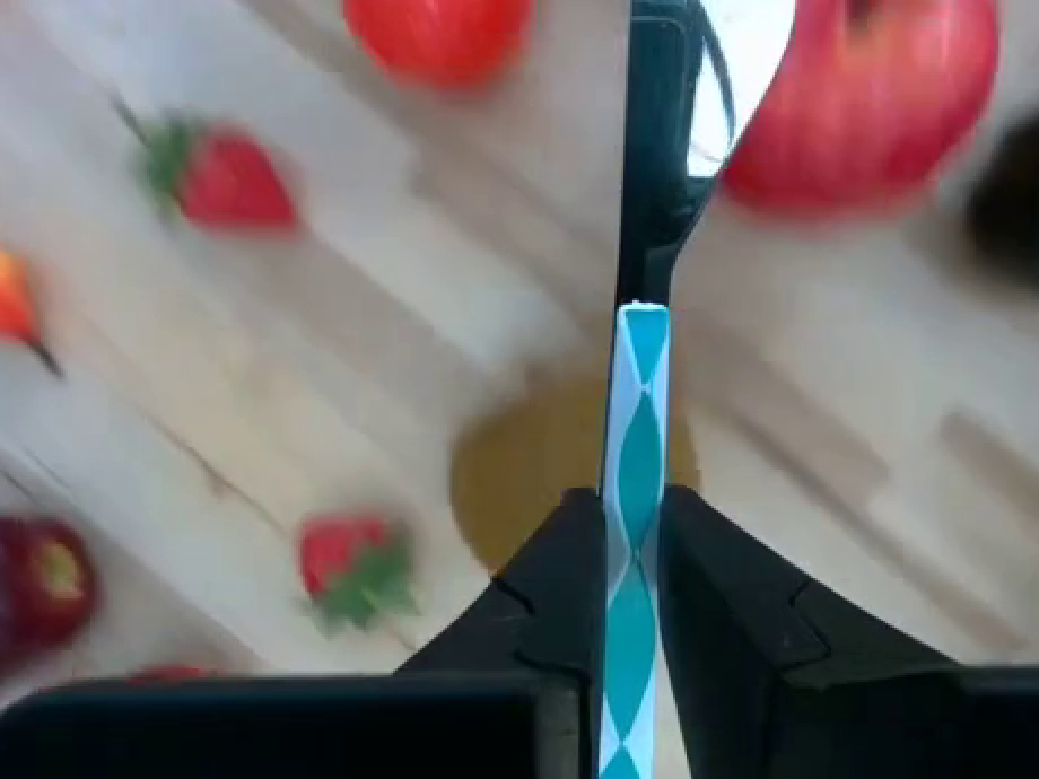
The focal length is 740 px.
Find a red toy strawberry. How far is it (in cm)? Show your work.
Location: (355, 554)
Edges: (352, 516), (360, 627)
Apparent size = √((360 - 352)² + (627 - 516)²) = 111 px
Real size ≈ 3.7 cm
Depth = focal length · real size / apparent size = 740 · 3.7 / 111 = 24.7 cm
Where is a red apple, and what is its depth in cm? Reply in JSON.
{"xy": [877, 100], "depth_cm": 15.8}
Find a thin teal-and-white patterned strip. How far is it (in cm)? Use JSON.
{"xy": [635, 454], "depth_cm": 10.0}
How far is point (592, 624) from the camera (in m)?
0.07
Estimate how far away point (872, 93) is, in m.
0.16
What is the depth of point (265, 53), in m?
0.23
